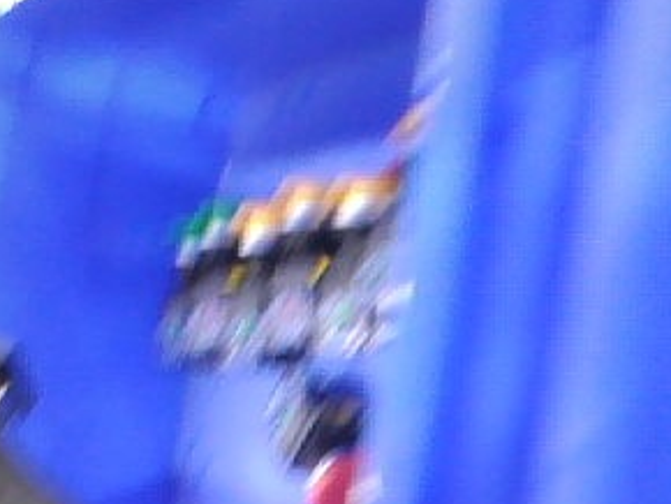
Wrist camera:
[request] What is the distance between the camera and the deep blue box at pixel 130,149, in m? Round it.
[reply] Maybe 0.63 meters.
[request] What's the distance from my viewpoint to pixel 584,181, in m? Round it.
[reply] Approximately 0.23 meters.
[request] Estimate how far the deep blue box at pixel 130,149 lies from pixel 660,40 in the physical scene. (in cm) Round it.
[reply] It's about 48 centimeters.
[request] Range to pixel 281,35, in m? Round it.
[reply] 0.53 meters from the camera.
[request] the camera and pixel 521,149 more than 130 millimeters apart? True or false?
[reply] true
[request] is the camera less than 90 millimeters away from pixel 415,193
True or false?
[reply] false
